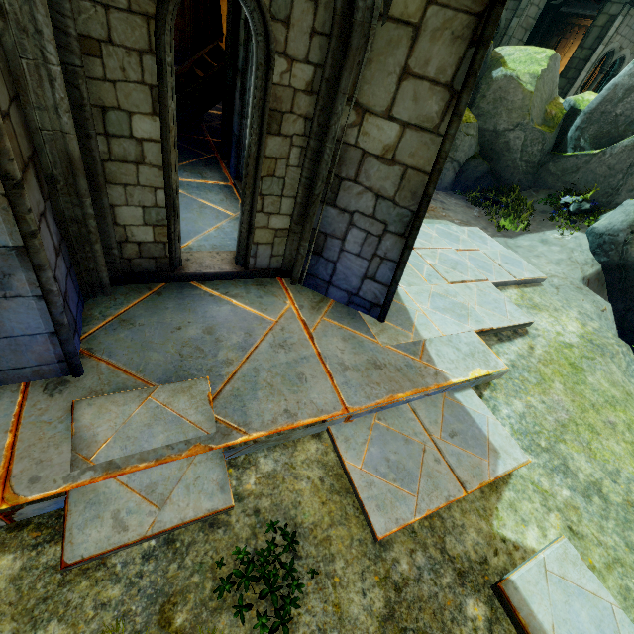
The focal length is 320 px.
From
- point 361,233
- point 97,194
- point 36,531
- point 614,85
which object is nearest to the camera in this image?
point 36,531

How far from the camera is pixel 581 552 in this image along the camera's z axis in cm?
310

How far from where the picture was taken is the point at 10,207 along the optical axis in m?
1.98

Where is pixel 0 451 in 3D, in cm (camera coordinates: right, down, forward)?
(-233, 99, 234)

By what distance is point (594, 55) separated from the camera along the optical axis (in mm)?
13312

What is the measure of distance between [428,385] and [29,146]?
4.35 m

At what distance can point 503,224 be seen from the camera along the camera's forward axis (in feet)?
29.7

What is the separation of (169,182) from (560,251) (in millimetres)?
9684

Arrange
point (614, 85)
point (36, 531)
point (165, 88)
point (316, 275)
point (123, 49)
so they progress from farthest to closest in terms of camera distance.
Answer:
point (614, 85) → point (316, 275) → point (165, 88) → point (123, 49) → point (36, 531)

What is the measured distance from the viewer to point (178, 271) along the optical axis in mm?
4023

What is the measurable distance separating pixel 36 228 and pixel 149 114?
146 centimetres

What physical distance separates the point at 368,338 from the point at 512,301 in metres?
4.05

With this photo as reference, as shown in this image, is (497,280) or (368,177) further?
(497,280)

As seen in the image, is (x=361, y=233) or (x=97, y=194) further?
(x=361, y=233)

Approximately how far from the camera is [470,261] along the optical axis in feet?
23.1

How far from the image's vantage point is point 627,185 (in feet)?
28.3

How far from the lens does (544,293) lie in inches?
281

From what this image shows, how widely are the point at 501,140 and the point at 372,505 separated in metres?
11.7

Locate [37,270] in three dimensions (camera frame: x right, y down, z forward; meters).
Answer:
(-1.96, -0.32, 2.22)

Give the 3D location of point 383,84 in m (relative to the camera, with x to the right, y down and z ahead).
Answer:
(0.64, -2.21, 3.01)

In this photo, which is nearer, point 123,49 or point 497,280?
point 123,49

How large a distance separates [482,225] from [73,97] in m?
9.72

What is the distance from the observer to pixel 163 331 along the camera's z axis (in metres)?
3.49
